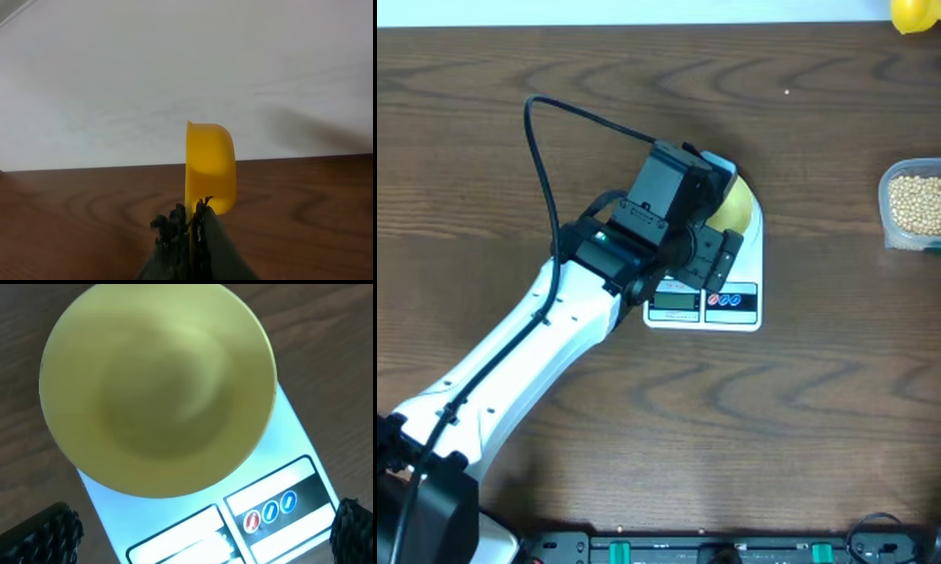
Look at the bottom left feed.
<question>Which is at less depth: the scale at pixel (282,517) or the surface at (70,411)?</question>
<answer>The surface at (70,411) is closer.</answer>
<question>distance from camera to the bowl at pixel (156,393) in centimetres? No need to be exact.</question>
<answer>I'd say 20 cm.</answer>
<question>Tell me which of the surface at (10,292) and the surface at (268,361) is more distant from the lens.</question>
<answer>The surface at (10,292) sits farther back.</answer>
